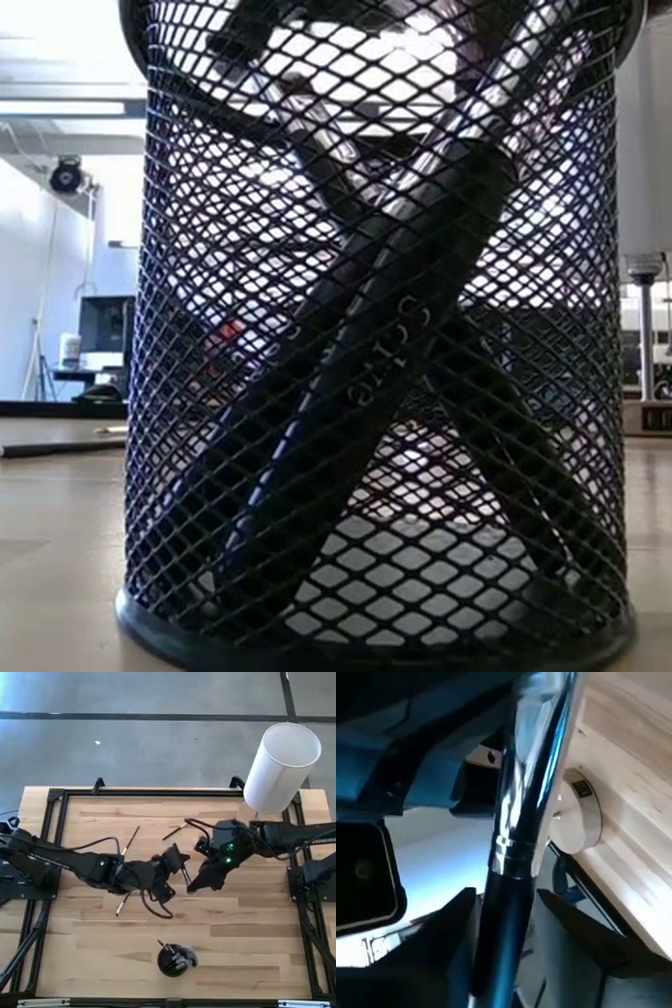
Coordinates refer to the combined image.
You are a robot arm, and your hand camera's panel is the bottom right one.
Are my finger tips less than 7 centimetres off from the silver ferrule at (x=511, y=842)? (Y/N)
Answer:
Y.
